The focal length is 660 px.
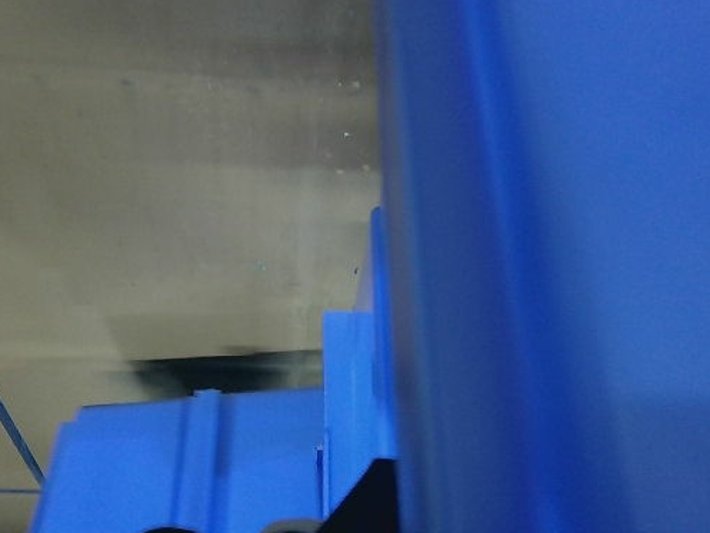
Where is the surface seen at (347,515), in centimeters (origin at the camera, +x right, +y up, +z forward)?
(-0.1, -4.7, 12.4)

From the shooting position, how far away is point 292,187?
1.187 feet

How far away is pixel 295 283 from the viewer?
41.8cm

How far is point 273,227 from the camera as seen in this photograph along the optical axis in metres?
0.38

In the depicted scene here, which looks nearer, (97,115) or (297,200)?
(97,115)

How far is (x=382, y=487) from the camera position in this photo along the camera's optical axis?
0.440ft

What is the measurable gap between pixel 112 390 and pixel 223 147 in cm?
24.8

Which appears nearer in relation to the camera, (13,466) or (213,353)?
(213,353)

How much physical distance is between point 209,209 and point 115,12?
0.12 m

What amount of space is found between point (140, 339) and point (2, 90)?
19.5cm

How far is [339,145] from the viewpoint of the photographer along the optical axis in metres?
0.34

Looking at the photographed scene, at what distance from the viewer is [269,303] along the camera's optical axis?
1.412 feet

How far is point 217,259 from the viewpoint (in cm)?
39.9

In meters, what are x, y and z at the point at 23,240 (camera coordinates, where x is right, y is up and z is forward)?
(-0.192, 0.015, 0.379)

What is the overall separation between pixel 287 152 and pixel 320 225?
5.4cm

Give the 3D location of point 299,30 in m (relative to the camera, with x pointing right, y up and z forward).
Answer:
(-0.025, 0.105, 0.297)

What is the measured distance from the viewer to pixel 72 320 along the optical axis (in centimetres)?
43.3

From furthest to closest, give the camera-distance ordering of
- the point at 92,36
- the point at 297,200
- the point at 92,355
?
the point at 92,355 > the point at 297,200 > the point at 92,36

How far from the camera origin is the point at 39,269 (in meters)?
0.40

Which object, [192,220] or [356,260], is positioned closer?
[192,220]

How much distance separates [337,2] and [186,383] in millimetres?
312

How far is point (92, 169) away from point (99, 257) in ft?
0.22

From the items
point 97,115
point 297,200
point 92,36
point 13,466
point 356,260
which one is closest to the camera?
point 92,36
